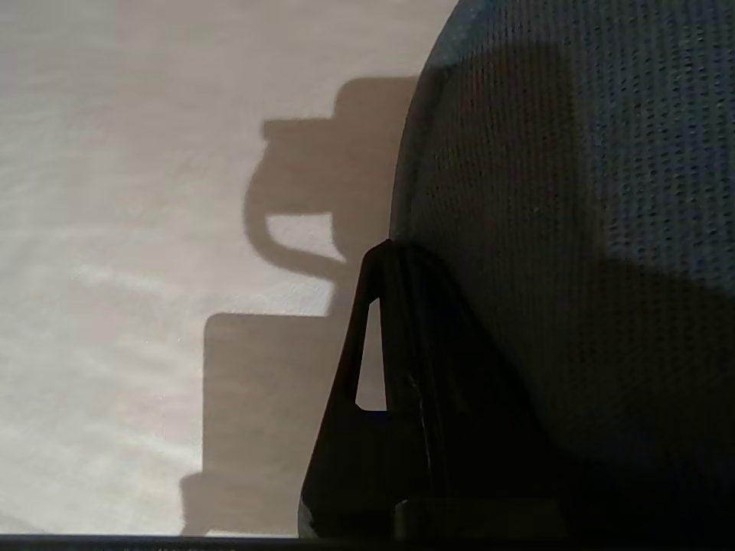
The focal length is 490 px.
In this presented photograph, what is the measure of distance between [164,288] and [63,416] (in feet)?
0.12

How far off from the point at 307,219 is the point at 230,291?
0.02m

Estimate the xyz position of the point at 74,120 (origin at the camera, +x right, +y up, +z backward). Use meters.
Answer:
(-0.063, 0.033, -0.105)

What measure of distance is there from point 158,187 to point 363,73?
50 mm

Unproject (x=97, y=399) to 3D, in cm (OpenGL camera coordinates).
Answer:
(-5.9, -2.7, -10.8)

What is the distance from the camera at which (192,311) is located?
106mm

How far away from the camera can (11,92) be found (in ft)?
0.35

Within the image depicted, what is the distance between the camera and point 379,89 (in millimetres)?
103

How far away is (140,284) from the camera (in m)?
0.11

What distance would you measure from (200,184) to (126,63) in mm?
30

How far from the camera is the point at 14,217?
4.22 inches

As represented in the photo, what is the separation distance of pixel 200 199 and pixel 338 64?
0.133 ft

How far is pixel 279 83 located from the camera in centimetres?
10.3

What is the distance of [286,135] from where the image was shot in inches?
4.08

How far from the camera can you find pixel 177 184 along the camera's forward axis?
105 millimetres

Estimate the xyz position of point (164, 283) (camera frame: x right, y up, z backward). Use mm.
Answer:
(-44, -2, -107)

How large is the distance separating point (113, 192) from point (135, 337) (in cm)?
3.2

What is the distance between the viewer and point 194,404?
0.350 ft
